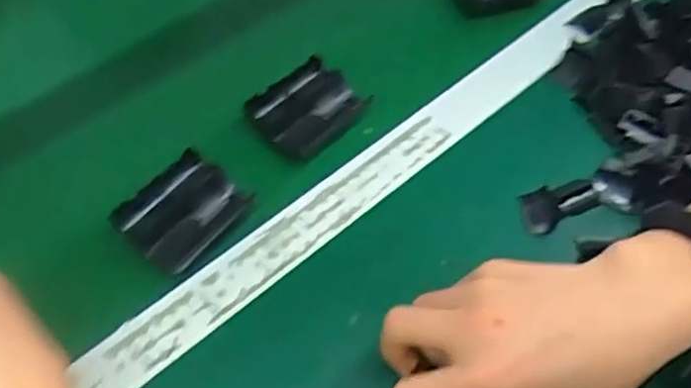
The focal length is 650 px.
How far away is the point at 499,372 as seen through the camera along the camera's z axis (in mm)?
319

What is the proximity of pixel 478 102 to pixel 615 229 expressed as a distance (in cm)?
14.5

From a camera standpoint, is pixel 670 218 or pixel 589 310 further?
pixel 670 218

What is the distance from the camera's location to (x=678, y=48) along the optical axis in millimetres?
543

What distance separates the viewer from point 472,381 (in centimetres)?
32.1

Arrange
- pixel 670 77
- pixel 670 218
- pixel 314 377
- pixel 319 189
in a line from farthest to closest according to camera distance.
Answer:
1. pixel 670 77
2. pixel 319 189
3. pixel 314 377
4. pixel 670 218

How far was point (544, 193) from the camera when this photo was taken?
1.540 feet

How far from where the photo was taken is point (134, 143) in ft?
1.948

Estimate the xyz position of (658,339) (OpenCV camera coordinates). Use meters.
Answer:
(0.148, 0.069, 0.323)

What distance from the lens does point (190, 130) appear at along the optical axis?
625mm

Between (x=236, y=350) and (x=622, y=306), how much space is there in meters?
0.219

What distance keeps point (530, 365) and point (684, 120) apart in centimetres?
27.0

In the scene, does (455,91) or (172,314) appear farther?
(455,91)

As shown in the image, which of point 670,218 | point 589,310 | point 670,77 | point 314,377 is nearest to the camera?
point 589,310

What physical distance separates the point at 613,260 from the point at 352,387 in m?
0.166

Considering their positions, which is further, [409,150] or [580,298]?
[409,150]

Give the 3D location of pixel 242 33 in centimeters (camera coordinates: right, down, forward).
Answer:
(-9.7, -15.0, 60.2)

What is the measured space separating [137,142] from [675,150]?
1.451 ft

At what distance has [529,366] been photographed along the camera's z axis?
31.8 centimetres

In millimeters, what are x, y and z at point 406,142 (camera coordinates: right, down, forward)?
(46, -40, 503)

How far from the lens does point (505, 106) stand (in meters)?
0.529

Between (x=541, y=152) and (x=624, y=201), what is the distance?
7.0 cm

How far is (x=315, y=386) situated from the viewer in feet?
1.310
